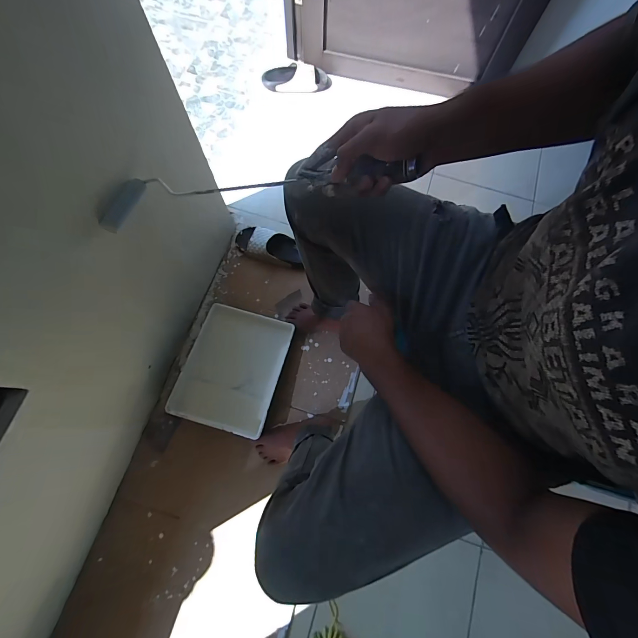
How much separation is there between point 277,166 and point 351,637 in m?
1.66

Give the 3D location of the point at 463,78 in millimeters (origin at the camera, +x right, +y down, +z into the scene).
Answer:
(565, -942, 1204)

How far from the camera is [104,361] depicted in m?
0.65

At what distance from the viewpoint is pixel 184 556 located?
828mm

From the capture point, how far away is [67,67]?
1.742 feet

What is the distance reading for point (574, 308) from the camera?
222 mm

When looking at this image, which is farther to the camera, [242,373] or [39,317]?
[242,373]

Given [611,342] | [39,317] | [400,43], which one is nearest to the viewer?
[611,342]

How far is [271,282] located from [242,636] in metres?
0.97

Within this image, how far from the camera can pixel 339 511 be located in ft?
1.30

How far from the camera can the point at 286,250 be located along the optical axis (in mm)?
1059

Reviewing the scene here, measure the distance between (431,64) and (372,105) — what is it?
0.27m

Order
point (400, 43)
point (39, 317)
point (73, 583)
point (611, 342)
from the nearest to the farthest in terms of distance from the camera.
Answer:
point (611, 342) → point (39, 317) → point (73, 583) → point (400, 43)

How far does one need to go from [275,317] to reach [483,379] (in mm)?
729

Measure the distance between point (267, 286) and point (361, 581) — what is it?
2.731 ft

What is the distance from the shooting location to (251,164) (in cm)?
136.0

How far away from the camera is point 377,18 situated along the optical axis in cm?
109.7

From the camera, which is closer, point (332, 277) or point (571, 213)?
point (571, 213)

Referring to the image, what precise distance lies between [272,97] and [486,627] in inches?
78.29

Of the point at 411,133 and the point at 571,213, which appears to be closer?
the point at 571,213

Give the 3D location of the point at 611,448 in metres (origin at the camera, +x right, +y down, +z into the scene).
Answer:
(0.195, 0.086, 0.205)

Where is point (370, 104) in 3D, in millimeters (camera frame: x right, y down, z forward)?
(228, -950, 1365)

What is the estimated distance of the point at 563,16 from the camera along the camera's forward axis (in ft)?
3.15
